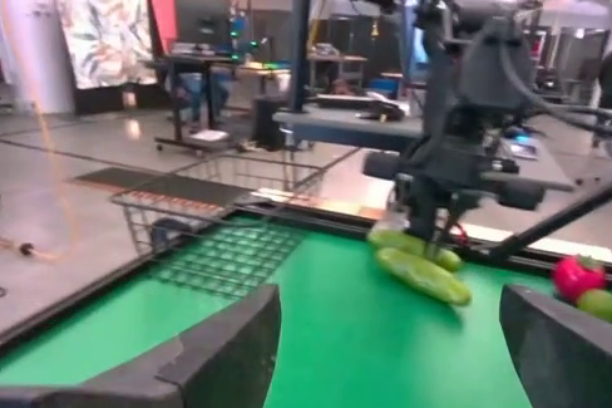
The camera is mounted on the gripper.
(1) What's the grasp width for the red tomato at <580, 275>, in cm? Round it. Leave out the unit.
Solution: 7
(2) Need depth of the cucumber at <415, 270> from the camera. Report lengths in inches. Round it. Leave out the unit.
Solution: 23
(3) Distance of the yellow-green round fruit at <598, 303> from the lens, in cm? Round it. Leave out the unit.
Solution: 54
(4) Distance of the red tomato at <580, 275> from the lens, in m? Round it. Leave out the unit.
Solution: 0.58
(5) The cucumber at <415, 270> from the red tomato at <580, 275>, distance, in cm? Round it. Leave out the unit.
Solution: 23
